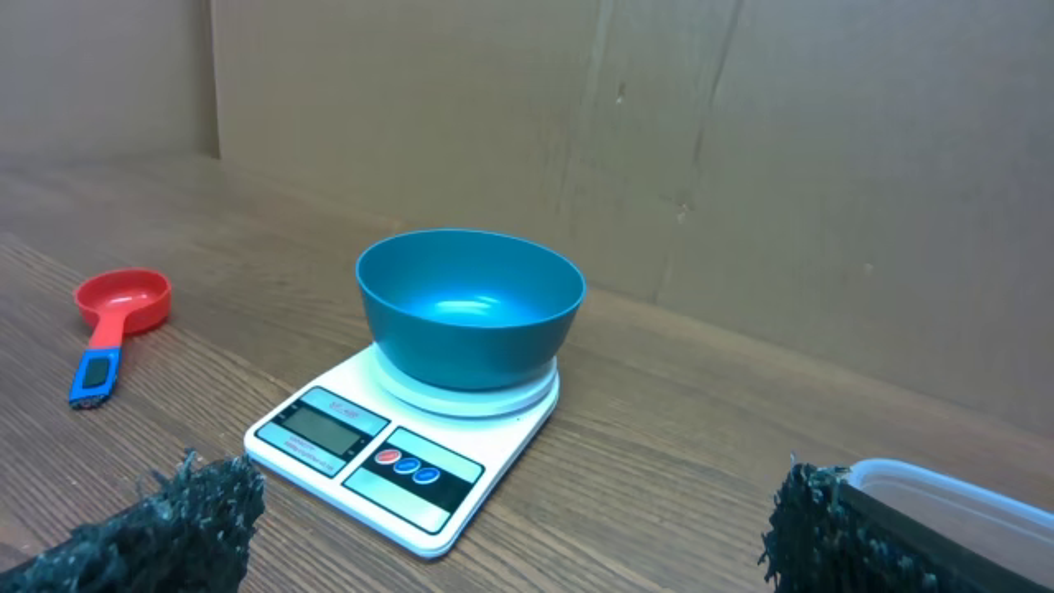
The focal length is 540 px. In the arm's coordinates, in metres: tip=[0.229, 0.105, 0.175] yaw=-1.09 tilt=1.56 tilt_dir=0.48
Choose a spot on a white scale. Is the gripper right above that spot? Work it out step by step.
White scale: at (401, 447)
Where the gripper would land: below the image
Offset right in the image ≈ -0.055 m
Offset up in the image ≈ 0.191 m
Image right, in the arm's axes = (cos(yaw), sin(yaw)) = (cos(-1.09), sin(-1.09)) = (0.462, -0.887)
Image up, in the arm's axes = (-sin(yaw), cos(yaw)) = (0.887, 0.462)
Move = offset right × image right + offset up × image up = -0.055 × (0.462, -0.887) + 0.191 × (0.887, 0.462) = (0.144, 0.137) m
Goal = tip + move = (0.229, 0.105) + (0.144, 0.137) = (0.373, 0.242) m
Distance to move = √(0.144² + 0.137²) = 0.199 m
Lined up (within 0.02 m)? 0.199 ≥ 0.02, so no
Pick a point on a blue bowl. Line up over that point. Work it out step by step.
Blue bowl: at (473, 295)
Where the gripper would land: below the image
Offset right in the image ≈ -0.028 m
Offset up in the image ≈ 0.355 m
Image right, in the arm's axes = (cos(yaw), sin(yaw)) = (cos(-1.09), sin(-1.09)) = (0.462, -0.887)
Image up, in the arm's axes = (-sin(yaw), cos(yaw)) = (0.887, 0.462)
Move = offset right × image right + offset up × image up = -0.028 × (0.462, -0.887) + 0.355 × (0.887, 0.462) = (0.302, 0.189) m
Goal = tip + move = (0.229, 0.105) + (0.302, 0.189) = (0.531, 0.294) m
Distance to move = √(0.302² + 0.189²) = 0.356 m
Lined up to begin with (within 0.02 m)? 0.356 ≥ 0.02, so no
